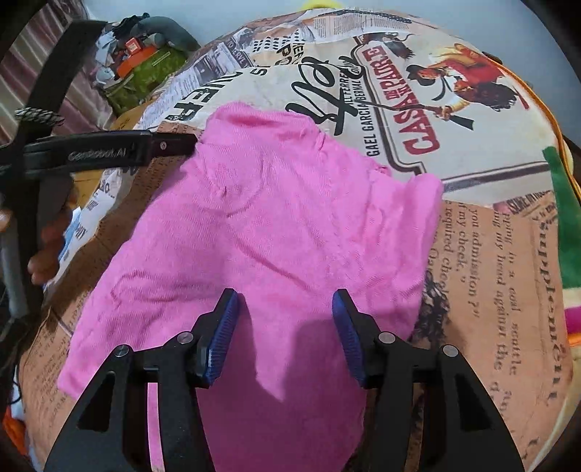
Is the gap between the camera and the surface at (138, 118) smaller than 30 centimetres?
no
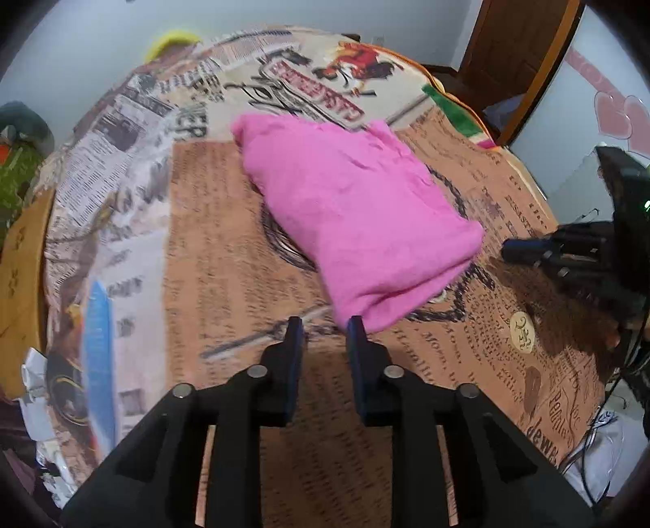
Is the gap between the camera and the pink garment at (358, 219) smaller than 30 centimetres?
yes
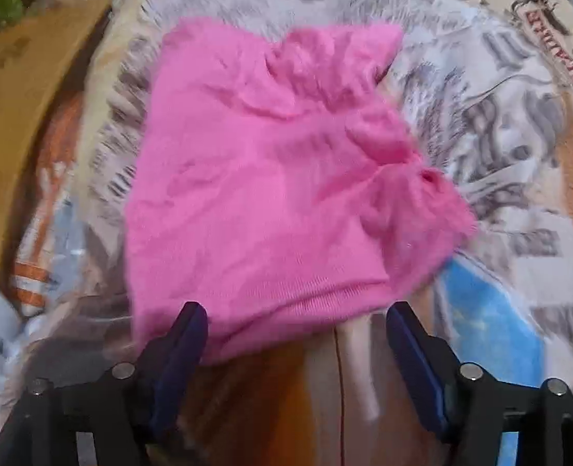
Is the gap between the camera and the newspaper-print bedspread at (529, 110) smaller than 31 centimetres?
yes
